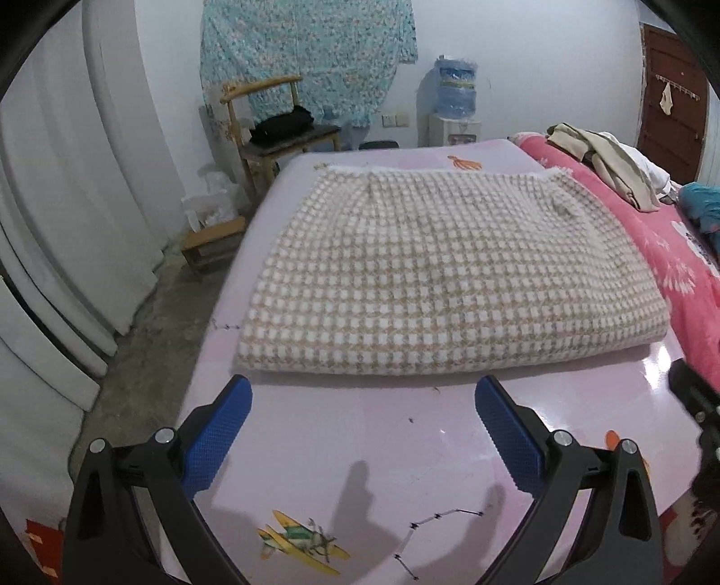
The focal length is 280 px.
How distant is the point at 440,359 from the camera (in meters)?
0.191

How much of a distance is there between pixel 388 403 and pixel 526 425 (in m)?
0.140

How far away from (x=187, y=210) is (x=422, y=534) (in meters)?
1.491

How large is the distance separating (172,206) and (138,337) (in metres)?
0.738

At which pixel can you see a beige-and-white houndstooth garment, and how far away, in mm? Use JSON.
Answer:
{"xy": [446, 278], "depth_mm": 212}

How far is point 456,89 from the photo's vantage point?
44.82 inches

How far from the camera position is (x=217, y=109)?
44.96 inches

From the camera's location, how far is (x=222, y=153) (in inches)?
55.26

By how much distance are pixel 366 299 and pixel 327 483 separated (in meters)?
0.144

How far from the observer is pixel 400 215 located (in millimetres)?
272

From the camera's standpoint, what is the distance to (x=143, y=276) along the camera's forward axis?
3.285ft

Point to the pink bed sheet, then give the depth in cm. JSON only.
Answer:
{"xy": [360, 442], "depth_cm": 18.4}

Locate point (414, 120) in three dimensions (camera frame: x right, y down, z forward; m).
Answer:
(0.350, -1.169, 1.474)

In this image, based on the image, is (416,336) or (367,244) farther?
(367,244)

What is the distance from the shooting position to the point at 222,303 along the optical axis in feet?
0.947

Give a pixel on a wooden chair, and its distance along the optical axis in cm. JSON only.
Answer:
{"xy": [299, 143], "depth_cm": 97.1}

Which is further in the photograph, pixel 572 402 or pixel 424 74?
pixel 424 74

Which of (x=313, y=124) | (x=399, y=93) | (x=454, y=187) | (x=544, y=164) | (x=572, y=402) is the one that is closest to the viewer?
(x=572, y=402)

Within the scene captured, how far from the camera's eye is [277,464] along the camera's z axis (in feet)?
0.576

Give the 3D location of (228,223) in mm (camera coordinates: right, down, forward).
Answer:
(-529, -318, 996)
